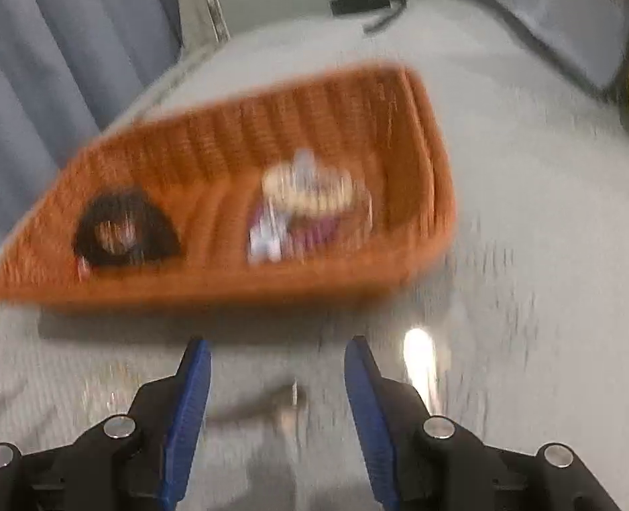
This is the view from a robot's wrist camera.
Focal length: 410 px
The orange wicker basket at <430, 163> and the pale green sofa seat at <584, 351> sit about 11.7 centimetres from each other.
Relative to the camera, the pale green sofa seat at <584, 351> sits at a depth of 16.2 centimetres.
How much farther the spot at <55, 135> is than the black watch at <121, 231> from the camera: 43.8 centimetres.
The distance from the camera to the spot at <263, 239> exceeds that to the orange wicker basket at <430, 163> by 4.4 centimetres.
